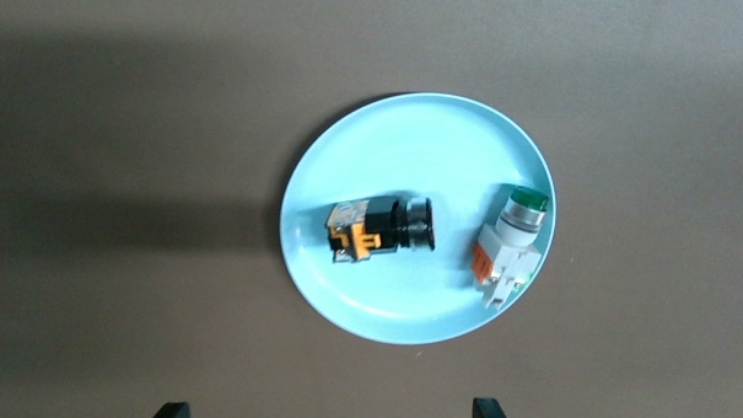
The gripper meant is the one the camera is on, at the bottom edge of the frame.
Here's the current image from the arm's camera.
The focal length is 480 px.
Input: What is the separation between the fingertips and the light blue plate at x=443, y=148?
Output: 19.6 centimeters.
